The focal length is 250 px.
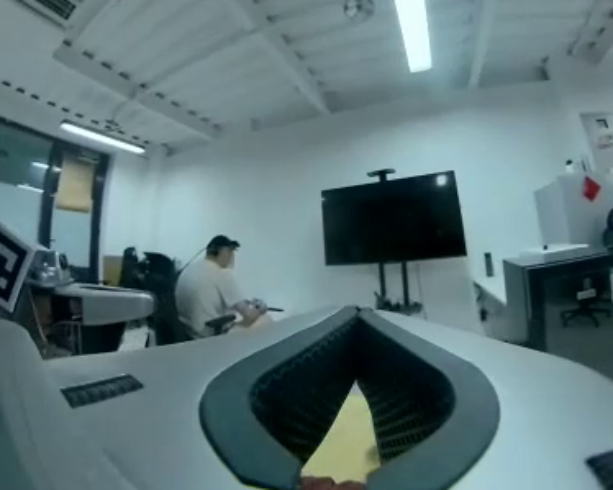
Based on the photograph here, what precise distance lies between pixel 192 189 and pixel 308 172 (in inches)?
114.83

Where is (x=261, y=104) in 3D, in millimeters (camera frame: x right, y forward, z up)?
(-893, 4025, 2510)

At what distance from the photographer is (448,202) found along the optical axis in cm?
247.0

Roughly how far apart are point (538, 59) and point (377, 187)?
3391 millimetres

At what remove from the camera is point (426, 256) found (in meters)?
2.642

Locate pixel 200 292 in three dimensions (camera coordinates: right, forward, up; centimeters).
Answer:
(-108.6, 254.1, -49.9)

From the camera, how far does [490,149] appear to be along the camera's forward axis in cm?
277.3

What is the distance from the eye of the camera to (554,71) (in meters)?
2.020

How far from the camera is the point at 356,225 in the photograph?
3.128m

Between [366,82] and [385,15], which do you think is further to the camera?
[366,82]

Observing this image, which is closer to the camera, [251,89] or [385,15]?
[385,15]

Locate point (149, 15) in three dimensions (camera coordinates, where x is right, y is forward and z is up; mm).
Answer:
(-2015, 2000, 2572)

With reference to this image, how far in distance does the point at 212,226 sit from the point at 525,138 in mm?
5792

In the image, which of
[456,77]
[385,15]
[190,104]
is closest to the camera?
[385,15]

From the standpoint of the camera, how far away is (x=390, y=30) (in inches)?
85.21

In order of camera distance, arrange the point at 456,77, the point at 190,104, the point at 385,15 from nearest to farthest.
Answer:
the point at 385,15, the point at 456,77, the point at 190,104

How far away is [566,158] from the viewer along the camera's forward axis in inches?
87.37

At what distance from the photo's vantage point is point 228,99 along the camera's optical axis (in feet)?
12.802

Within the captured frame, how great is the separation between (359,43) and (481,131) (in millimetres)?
2220

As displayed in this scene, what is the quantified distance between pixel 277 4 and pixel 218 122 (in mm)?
3134

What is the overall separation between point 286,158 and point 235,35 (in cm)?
220.3

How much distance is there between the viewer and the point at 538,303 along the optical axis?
80.1cm

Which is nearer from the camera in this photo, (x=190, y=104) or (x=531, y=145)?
(x=531, y=145)
